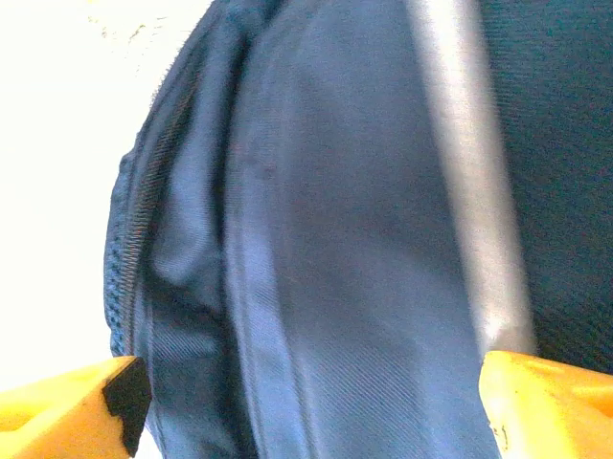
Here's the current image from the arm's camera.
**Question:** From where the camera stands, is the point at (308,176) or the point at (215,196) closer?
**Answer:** The point at (308,176), by the look of it.

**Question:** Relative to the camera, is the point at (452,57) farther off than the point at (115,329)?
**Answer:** no

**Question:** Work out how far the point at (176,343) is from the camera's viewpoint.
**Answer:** I'd say 12.8 cm.

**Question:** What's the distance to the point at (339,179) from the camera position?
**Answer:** The camera is 10.9 cm from the point at (339,179).

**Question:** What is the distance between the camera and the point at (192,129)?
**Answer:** It's about 13.7 cm away.

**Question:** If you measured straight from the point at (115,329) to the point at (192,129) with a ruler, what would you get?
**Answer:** Straight line: 7.9 cm.

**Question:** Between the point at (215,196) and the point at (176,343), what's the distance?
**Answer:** Just about 5.3 cm.

